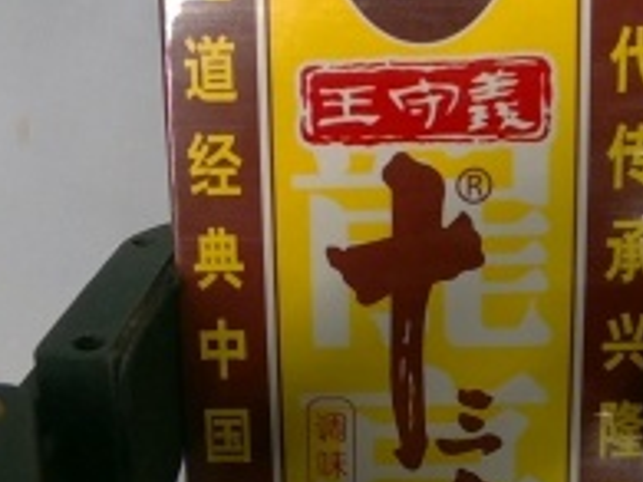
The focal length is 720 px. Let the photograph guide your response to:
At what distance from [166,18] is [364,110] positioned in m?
0.022

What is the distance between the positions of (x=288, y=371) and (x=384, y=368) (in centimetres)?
1.0

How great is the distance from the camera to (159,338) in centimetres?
7.3

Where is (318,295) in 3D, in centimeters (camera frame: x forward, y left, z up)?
(7.7, 0.0, -0.6)

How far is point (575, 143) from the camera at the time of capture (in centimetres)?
7.2

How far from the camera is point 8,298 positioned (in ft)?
0.477

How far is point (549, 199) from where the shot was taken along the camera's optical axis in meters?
0.073

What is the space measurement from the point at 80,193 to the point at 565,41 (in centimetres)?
10.1

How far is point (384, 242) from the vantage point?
7.5 cm

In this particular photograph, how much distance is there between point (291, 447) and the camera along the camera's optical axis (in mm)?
80

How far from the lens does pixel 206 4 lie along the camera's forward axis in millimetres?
72

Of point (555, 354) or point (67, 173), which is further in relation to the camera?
point (67, 173)

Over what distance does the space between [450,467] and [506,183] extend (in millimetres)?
32

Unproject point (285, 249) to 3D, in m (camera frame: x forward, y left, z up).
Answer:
(0.076, 0.004, -0.001)

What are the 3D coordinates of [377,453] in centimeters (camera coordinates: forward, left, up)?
(8.0, -0.6, -2.4)

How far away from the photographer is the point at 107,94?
0.452ft

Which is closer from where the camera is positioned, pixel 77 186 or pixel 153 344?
pixel 153 344

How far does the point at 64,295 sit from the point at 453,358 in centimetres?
9.3

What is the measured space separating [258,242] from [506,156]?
0.089 feet

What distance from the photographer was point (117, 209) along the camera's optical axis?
0.140 metres

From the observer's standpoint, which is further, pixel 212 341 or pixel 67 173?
pixel 67 173
